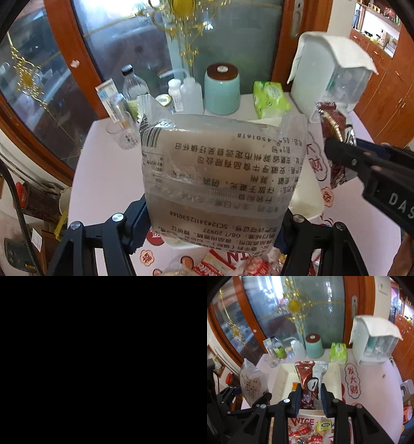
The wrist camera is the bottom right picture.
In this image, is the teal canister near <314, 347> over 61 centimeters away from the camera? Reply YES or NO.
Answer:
NO
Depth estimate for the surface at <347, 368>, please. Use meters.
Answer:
around 0.435 meters
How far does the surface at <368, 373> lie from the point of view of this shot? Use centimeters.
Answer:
around 38.6 centimeters
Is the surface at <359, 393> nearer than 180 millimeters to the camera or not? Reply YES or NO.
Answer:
NO
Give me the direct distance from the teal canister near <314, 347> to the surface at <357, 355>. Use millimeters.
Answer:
around 258 millimeters
